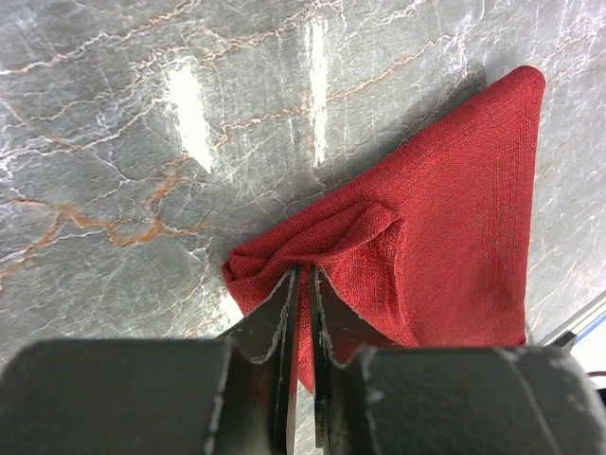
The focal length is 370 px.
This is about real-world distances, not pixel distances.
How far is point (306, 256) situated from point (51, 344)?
4.60 inches

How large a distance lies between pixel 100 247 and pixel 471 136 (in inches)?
6.56

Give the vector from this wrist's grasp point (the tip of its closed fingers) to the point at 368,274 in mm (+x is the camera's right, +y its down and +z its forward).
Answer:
(31, 3, 28)

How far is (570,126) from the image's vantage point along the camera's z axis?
0.822 feet

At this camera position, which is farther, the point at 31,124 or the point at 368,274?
the point at 368,274

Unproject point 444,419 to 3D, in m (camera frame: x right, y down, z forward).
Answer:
(0.011, 0.016, 0.030)

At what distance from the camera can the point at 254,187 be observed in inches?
5.46

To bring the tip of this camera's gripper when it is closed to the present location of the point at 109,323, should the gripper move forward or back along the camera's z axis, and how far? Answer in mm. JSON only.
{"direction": "back", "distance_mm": 18}

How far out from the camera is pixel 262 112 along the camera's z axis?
0.127m

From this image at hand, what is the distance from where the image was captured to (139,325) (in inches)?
5.43

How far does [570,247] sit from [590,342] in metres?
0.344

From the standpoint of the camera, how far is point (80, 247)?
0.375 ft

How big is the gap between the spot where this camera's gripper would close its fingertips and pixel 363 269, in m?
0.037

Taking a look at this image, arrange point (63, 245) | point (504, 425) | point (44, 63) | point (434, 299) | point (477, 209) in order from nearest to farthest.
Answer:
1. point (504, 425)
2. point (44, 63)
3. point (63, 245)
4. point (477, 209)
5. point (434, 299)

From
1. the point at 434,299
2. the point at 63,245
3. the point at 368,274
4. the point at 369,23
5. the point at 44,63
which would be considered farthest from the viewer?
the point at 434,299

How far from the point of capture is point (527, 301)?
1.172 feet

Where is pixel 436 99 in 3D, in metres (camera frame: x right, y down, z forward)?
(0.059, -0.060, 0.170)

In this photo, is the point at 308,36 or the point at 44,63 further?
the point at 308,36

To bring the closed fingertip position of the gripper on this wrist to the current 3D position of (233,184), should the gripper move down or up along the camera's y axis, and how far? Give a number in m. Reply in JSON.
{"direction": "up", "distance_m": 0.035}

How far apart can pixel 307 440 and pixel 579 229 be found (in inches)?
12.28

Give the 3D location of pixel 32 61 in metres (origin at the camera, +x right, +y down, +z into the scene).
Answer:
(-0.067, -0.041, 0.090)

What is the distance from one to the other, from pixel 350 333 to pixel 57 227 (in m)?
0.090

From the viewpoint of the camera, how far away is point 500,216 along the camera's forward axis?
22.9 cm

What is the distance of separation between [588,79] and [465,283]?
0.153 metres

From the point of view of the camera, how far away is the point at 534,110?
193 mm

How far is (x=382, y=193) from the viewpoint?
0.538ft
